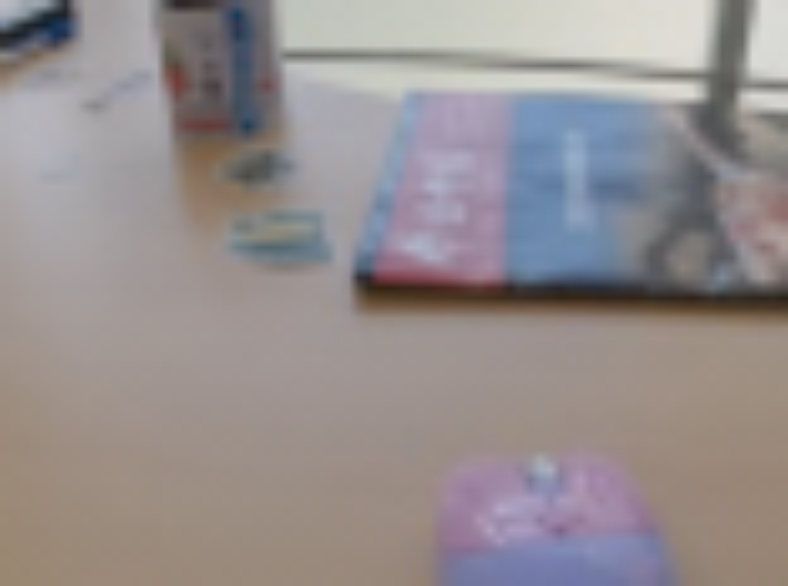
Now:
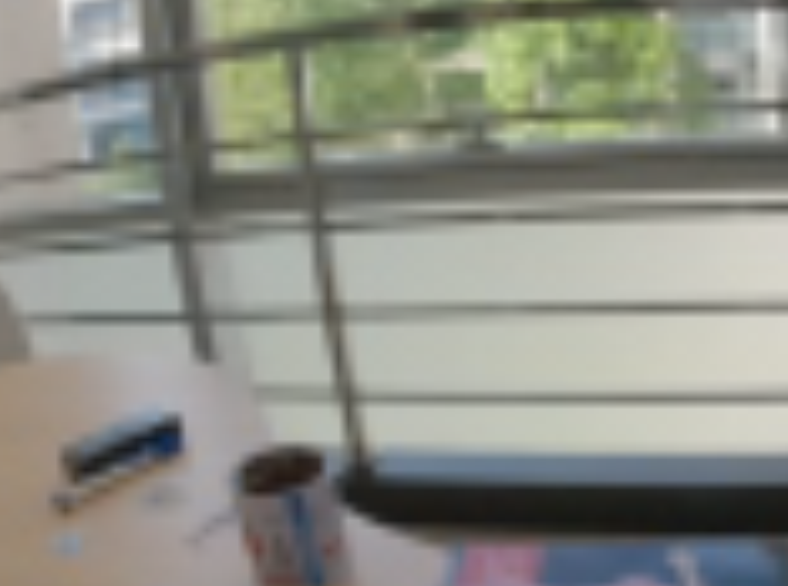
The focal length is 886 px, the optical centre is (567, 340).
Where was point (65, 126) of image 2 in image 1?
out of view
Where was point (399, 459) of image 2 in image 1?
hidden
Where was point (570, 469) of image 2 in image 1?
hidden
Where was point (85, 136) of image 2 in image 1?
out of view
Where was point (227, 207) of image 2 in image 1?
out of view
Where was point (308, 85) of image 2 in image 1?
out of view
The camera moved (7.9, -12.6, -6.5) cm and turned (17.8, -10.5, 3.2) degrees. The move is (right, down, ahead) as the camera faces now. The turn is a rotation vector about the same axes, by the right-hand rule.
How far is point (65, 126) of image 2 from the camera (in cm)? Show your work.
Match in image 1: out of view, so can't triangulate
Depth ~ 205.1 cm
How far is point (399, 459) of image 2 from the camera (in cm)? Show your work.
Match in image 1: hidden, so can't triangulate
Depth ~ 209.0 cm
